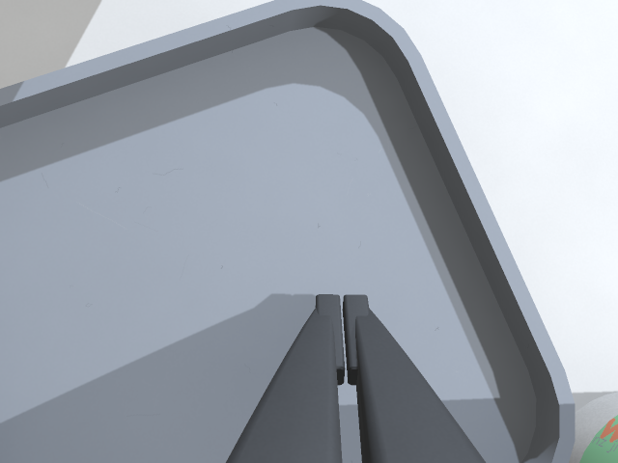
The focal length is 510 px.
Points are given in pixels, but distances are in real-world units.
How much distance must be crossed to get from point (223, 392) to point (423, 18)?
0.143m

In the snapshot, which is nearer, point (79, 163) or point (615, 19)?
point (79, 163)

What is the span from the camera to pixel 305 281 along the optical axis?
0.519ft

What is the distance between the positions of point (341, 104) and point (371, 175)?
0.026 meters

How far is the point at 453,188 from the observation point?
0.535 ft

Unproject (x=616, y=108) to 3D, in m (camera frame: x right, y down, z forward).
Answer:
(0.111, -0.044, 0.182)

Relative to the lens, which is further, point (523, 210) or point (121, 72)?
point (523, 210)

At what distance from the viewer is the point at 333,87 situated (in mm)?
168

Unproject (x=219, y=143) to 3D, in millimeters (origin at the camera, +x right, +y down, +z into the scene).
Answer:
(-28, -28, 161)

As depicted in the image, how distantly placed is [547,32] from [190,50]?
0.417ft

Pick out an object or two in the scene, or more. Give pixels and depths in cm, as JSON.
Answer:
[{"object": "tray", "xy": [236, 234], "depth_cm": 15.8}]

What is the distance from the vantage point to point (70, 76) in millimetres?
146

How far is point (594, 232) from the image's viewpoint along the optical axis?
6.88 inches

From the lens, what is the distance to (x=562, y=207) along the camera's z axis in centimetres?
17.5

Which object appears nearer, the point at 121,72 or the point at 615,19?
the point at 121,72

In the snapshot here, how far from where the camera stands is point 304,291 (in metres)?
0.158

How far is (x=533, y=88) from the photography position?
18.0 cm

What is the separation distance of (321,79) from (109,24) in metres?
0.072
